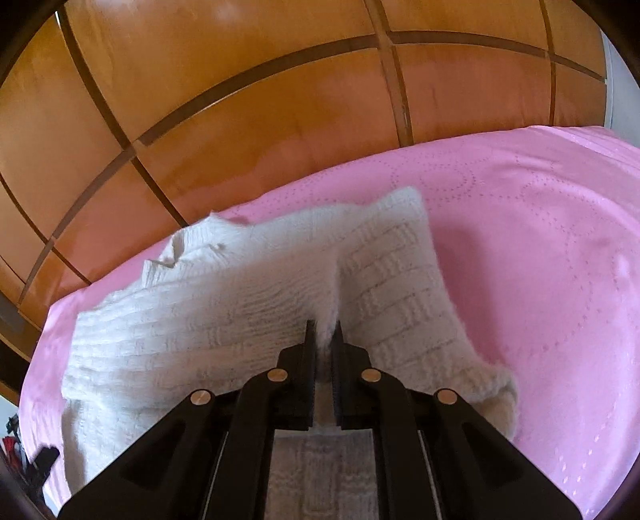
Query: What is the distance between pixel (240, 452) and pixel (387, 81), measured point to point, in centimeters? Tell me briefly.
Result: Between pixel (240, 452) and pixel (387, 81), the distance is 37.4 centimeters.
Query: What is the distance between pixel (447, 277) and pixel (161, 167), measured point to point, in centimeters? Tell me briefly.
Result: Between pixel (447, 277) and pixel (161, 167), the distance is 38.7 centimeters.
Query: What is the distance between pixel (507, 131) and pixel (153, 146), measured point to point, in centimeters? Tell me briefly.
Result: Between pixel (507, 131) and pixel (153, 146), the distance is 56.8 centimeters.
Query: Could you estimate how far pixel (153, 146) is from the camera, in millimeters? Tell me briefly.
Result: The camera sees pixel (153, 146) at a depth of 270 millimeters.
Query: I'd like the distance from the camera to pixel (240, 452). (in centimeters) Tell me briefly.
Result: In this image, the depth of pixel (240, 452) is roughly 4.4 centimeters.
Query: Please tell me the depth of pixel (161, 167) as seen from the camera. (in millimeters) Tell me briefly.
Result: Looking through the camera, pixel (161, 167) is about 296 millimeters away.
